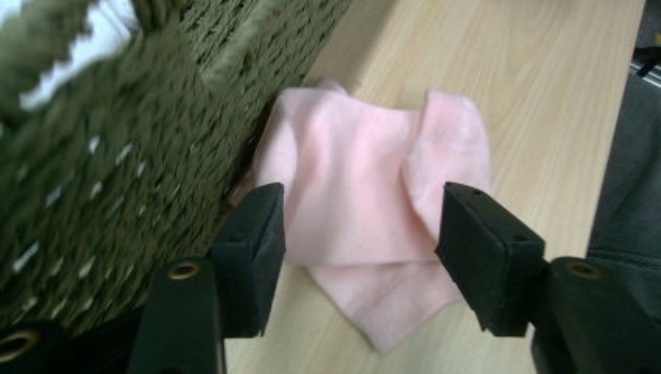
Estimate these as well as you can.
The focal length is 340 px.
Operator: Depth to the spot at pixel column 231, row 299, please. Report lengths in cm.
Robot: It's about 7.2 centimeters away.
Operator: Depth to the spot at pixel column 396, row 144, please. Report lengths in cm.
Robot: It's about 16.5 centimeters away.
Operator: Depth to the spot at pixel column 566, row 69, please. Report lengths in cm.
Robot: It's about 21.2 centimeters away.
Operator: Depth to the spot at pixel column 373, row 242, please. Report lengths in cm.
Robot: It's about 15.7 centimeters away.
Operator: Depth to the spot at pixel column 399, row 130, please. Report lengths in cm.
Robot: It's about 16.7 centimeters away.
